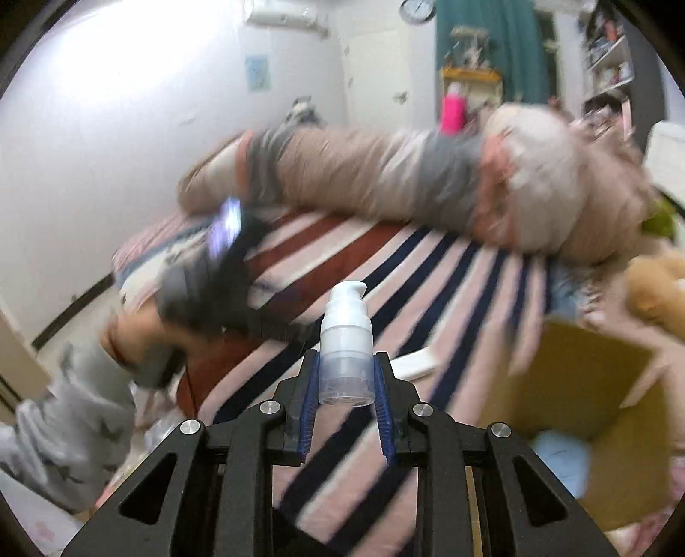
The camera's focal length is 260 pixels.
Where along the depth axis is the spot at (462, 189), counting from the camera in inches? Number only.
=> 20.6
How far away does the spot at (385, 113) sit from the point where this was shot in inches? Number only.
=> 105.5
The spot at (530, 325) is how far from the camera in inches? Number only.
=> 14.5
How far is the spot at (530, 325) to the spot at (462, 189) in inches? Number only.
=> 13.2
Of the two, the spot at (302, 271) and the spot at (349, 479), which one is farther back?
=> spot at (302, 271)
